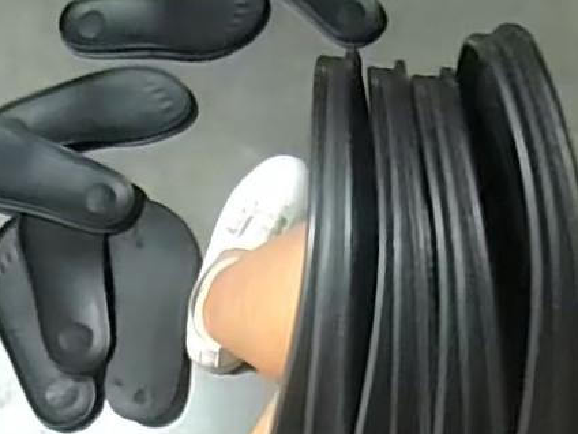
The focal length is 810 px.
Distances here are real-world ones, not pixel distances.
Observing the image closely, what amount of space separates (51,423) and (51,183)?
0.254 metres

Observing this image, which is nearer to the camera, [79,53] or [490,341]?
[490,341]

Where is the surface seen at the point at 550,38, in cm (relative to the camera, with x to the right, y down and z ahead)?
(30.0, -20.3, 94.8)

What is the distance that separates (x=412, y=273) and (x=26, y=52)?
2.765 feet

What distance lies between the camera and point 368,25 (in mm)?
958

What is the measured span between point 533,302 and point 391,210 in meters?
0.048

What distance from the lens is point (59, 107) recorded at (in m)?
0.927

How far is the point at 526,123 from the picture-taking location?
20.6cm

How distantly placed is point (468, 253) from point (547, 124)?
0.038 m

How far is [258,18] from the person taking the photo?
0.949 meters

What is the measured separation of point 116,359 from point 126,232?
0.136m

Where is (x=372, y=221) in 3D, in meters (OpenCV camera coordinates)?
(0.023, 0.002, 0.226)

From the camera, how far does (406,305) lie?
0.724 feet

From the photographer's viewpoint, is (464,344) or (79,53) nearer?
(464,344)

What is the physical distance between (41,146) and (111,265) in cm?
16.0

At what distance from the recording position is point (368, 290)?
0.222 m

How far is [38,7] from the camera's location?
976 millimetres

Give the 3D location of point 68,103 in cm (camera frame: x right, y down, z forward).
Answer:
(-24.8, -12.7, 92.7)

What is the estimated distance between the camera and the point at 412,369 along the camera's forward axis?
218 mm

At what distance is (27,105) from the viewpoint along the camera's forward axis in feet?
3.019
